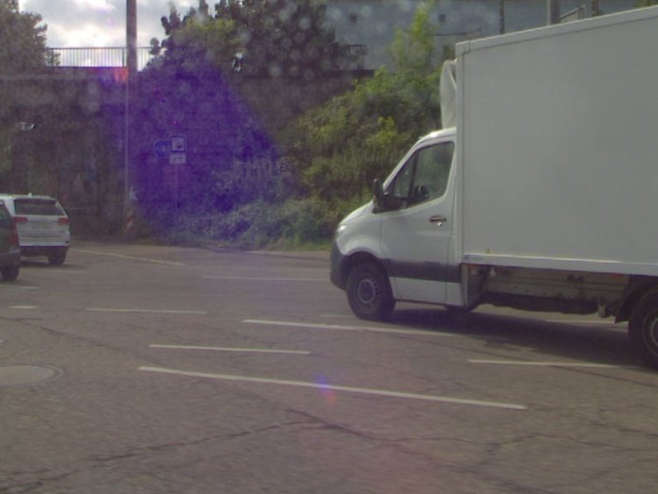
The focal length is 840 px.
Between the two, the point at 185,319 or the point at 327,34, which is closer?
the point at 185,319

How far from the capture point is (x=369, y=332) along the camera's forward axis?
10311 mm

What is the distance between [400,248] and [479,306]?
1048 mm

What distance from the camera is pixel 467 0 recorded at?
60868mm

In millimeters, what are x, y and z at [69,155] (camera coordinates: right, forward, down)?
(-11258, 34905, -3774)

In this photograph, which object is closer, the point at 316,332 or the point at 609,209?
the point at 609,209

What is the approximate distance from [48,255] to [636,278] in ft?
53.0

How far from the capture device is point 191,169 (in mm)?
33400

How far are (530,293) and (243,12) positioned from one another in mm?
48544

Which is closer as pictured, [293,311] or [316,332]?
[316,332]

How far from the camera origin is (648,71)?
7617 millimetres

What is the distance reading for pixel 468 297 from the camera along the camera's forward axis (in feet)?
32.3

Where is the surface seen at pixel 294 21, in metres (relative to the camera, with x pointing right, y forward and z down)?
(-2.20, 51.16, -13.39)

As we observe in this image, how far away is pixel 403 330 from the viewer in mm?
10551

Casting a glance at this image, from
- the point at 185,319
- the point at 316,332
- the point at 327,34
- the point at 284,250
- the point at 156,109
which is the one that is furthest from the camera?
the point at 327,34

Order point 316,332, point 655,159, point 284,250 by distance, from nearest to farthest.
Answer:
1. point 655,159
2. point 316,332
3. point 284,250

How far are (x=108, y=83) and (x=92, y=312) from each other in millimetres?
22884

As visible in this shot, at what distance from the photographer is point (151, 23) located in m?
53.6

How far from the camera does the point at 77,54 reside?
32490mm

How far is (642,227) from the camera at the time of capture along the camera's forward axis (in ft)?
25.3

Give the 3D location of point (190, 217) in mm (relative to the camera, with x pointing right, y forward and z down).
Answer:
(-4975, 29409, -1001)

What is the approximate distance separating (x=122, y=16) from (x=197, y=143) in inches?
251

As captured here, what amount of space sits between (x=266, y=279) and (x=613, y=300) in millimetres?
10494
